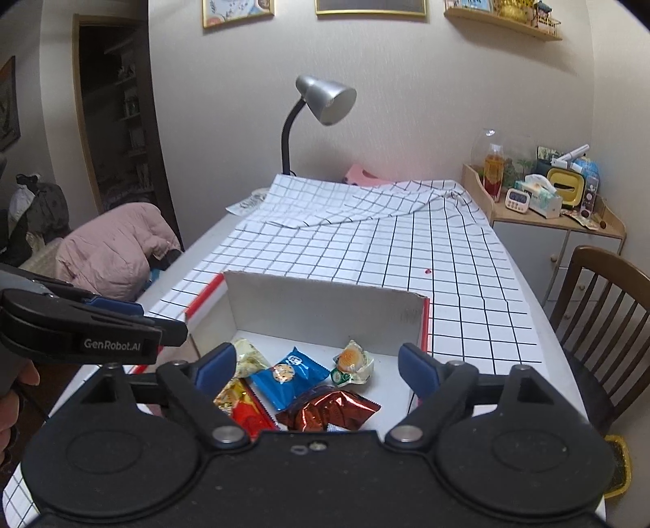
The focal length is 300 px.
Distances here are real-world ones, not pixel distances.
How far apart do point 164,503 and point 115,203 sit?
3.562m

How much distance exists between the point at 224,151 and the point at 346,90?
621 millimetres

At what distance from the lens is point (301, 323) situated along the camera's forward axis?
416mm

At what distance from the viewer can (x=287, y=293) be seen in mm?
397

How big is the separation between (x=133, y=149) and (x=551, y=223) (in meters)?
3.636

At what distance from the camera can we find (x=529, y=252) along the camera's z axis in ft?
2.498

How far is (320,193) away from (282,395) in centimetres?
72.6

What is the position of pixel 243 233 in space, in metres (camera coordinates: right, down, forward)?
(-0.197, -0.111, 0.768)

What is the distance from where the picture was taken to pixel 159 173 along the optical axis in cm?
247.0

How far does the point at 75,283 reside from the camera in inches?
32.45

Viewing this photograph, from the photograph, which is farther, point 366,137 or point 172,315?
point 366,137

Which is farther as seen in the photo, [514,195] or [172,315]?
[514,195]

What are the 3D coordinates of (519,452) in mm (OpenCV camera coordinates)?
(40, 35, 43)

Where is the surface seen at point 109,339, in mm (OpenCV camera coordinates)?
(-92, 28, 107)

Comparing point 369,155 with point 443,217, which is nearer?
point 443,217

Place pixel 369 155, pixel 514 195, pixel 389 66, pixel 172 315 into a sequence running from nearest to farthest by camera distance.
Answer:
pixel 172 315, pixel 514 195, pixel 389 66, pixel 369 155

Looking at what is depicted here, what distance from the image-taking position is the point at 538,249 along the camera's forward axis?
0.750 metres

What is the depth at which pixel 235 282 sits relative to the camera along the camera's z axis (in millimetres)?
412

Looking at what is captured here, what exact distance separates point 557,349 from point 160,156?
3002mm

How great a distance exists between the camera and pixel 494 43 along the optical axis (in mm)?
695

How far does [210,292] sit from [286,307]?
105 millimetres

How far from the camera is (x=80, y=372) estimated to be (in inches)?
14.67

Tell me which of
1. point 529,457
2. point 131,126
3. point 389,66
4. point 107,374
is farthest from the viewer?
point 131,126
